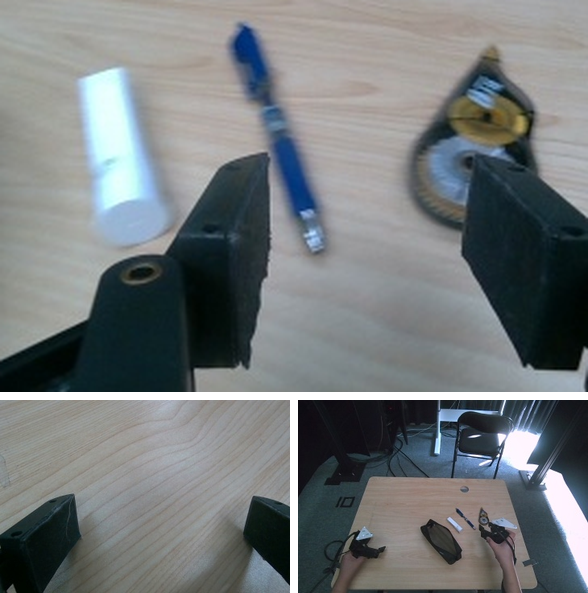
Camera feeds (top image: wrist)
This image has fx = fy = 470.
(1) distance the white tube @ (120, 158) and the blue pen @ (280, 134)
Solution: It's about 6.5 cm.
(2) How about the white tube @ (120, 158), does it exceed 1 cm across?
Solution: yes
